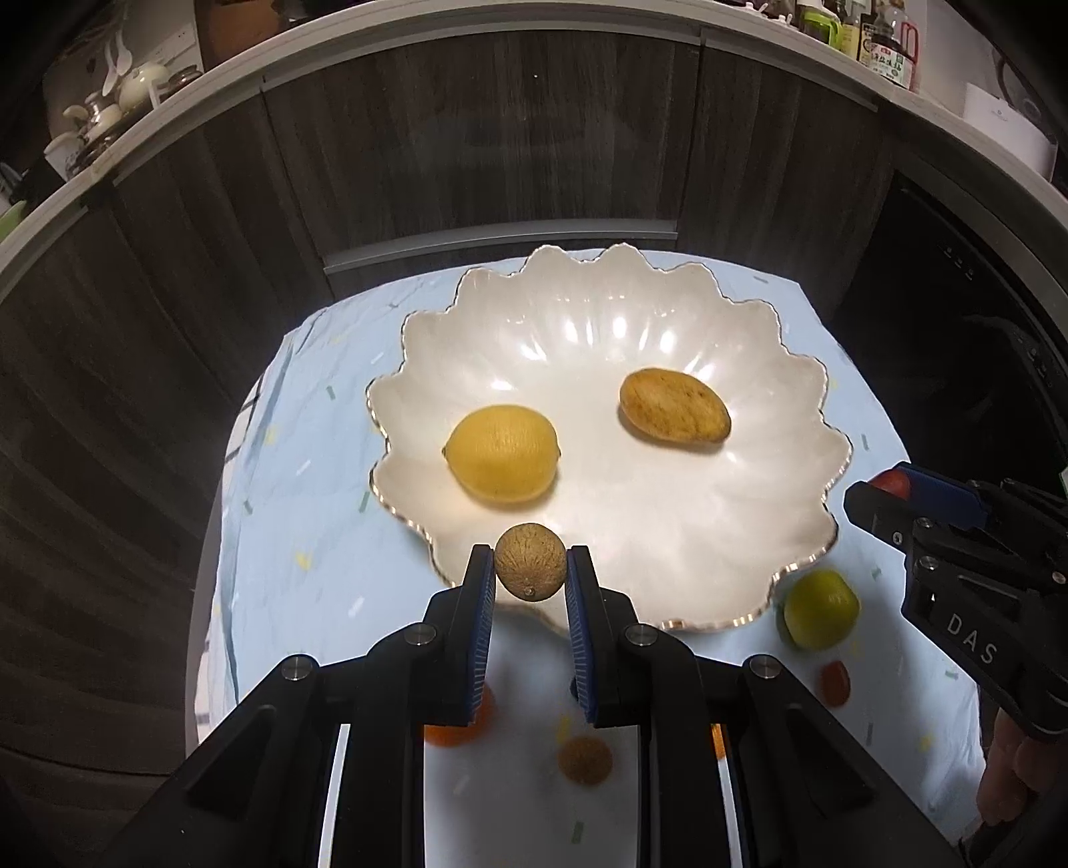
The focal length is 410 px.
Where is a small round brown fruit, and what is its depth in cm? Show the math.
Position in the image: (531, 563)
Edges: (530, 523), (530, 602)
Span in the image = 602 - 523 = 79 px
Physical span ≈ 2.3 cm
Depth = focal length * physical span / span in the image = 410 * 2.3 / 79 = 11.9 cm
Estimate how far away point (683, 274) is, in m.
0.28
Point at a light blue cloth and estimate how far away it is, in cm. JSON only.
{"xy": [301, 468], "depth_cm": 26.7}
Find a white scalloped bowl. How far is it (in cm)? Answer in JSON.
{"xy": [675, 528], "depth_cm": 23.2}
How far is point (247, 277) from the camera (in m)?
0.54
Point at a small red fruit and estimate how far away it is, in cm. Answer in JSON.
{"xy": [835, 682], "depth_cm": 16.3}
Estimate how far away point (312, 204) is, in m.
0.47
